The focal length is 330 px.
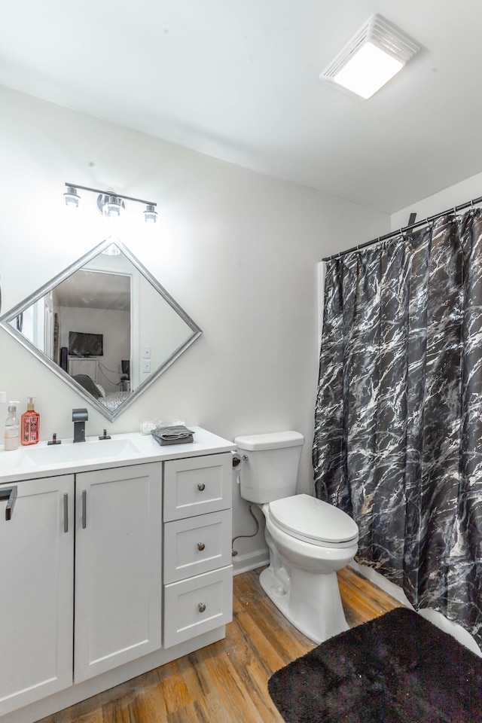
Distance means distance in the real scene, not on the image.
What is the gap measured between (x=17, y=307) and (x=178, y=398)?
87cm

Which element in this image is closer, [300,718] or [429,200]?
[300,718]

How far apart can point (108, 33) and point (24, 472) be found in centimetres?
161

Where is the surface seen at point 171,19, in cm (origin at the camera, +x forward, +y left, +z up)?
(116, 25, 121)

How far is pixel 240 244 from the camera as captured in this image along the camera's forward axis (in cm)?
203

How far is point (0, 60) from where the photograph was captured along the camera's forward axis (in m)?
1.32

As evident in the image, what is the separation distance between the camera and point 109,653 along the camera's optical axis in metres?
1.22

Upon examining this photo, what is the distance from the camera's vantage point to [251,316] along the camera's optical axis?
2.07m

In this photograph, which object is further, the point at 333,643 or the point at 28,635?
the point at 333,643

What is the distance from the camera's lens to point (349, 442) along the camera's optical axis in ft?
6.68

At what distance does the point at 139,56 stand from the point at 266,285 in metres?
1.24

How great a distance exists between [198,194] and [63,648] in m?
2.14

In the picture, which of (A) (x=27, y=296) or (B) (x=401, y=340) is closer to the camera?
(A) (x=27, y=296)

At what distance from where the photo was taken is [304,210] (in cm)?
227

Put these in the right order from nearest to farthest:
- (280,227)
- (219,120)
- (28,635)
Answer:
(28,635), (219,120), (280,227)

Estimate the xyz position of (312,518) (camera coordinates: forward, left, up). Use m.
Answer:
(1.65, -0.36, -0.80)

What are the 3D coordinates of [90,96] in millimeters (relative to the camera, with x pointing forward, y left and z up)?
(1500, 692, 1223)

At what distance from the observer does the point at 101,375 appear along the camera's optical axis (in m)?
1.63

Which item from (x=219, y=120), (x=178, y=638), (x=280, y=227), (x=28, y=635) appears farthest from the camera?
(x=280, y=227)

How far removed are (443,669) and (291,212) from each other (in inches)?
98.8

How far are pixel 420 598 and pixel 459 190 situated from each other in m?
2.44

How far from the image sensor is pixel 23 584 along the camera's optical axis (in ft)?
3.56

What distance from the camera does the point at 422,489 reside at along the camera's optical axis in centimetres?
162
